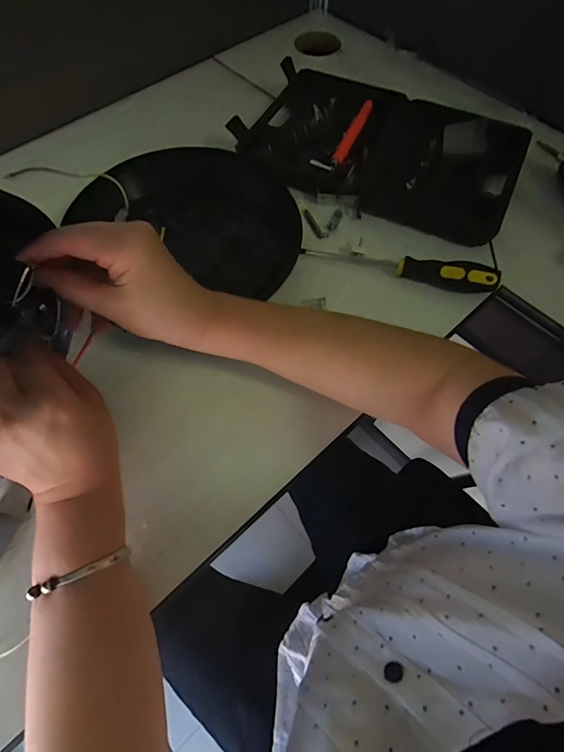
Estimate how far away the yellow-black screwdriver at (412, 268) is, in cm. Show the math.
Opposite edges: (301, 254), (500, 277)
Actual size across the view ≈ 22.3 cm
Size in the image = sqrt((500 - 301)^2 + (277 - 254)^2) = 200 px
Focal length ≈ 370 px
Depth = focal length * actual size / size in the image = 370 * 22.3 / 200 = 41.3 cm
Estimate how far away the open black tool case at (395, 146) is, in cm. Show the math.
Opposite edges: (232, 117), (508, 208)
Actual size across the view ≈ 38.1 cm
Size in the image = sqrt((508 - 232)^2 + (208 - 117)^2) = 291 px
Depth = focal length * actual size / size in the image = 370 * 38.1 / 291 = 48.4 cm
